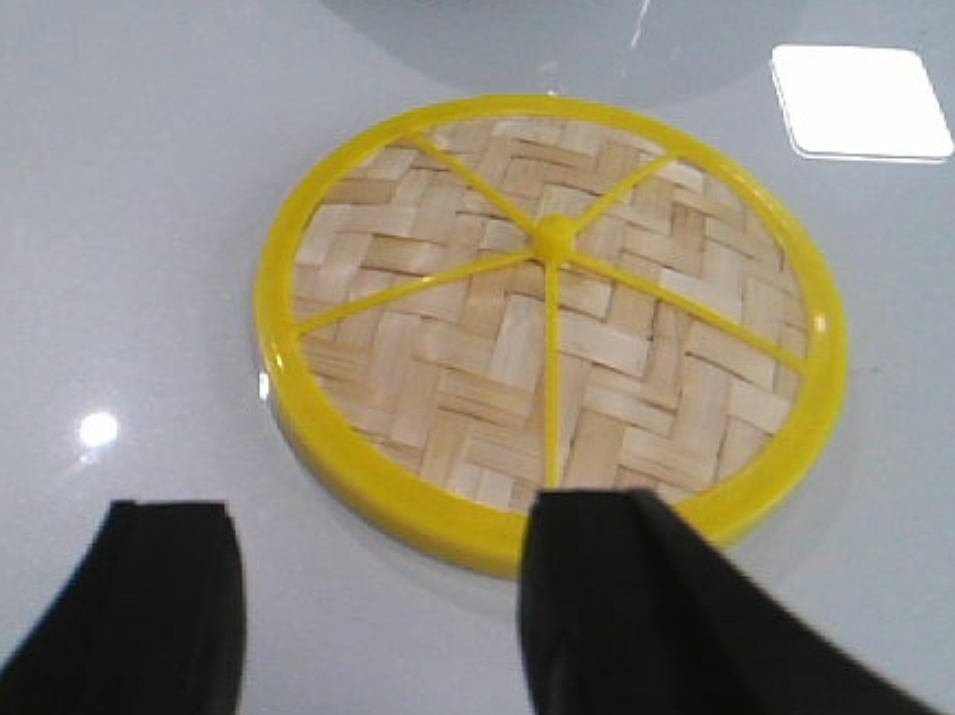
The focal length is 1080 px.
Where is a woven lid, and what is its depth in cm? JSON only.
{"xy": [522, 295], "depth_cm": 38.4}
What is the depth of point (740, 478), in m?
0.358
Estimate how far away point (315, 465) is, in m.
0.371
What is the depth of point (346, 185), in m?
0.437
